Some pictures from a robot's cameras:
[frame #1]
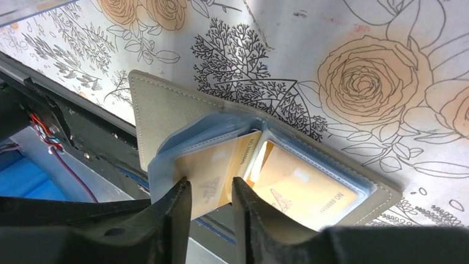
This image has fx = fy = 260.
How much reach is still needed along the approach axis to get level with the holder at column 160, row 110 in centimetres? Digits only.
5.0
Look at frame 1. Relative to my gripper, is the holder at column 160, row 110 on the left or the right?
left
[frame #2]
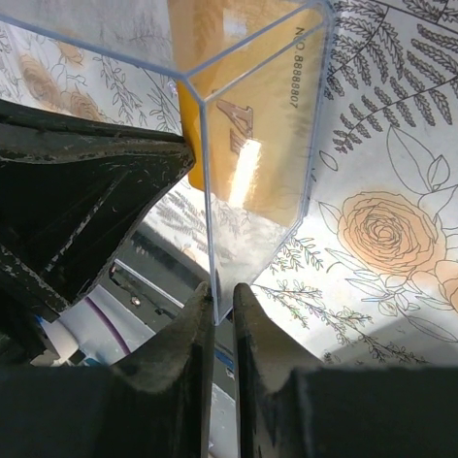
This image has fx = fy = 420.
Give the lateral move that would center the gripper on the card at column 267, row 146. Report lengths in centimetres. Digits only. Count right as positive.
1.6
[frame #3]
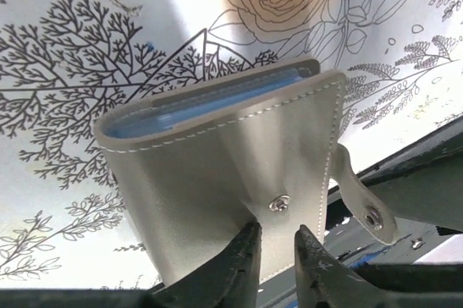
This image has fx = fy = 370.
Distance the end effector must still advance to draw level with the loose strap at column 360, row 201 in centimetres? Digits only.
0.7
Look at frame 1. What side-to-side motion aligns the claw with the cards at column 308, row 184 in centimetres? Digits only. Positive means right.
5.5
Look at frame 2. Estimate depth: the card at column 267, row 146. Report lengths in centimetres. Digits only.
15.6
